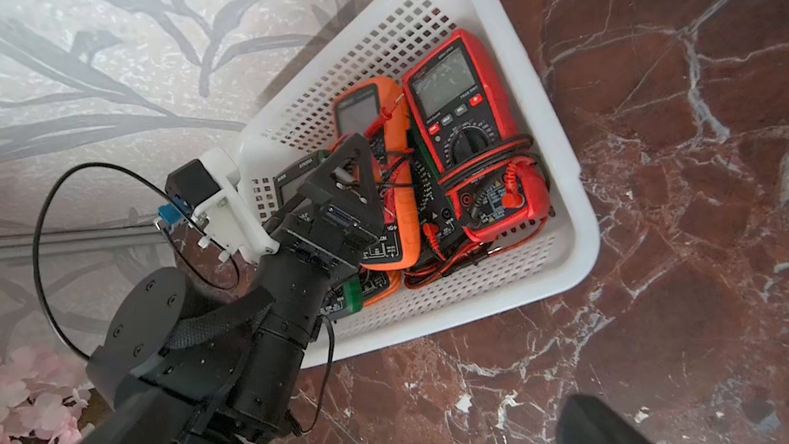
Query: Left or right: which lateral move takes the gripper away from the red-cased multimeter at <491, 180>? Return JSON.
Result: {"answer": "left"}
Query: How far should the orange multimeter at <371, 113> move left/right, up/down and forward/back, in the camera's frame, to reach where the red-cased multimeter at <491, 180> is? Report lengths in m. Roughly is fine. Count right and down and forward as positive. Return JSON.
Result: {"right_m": 0.10, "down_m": 0.06, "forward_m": -0.06}
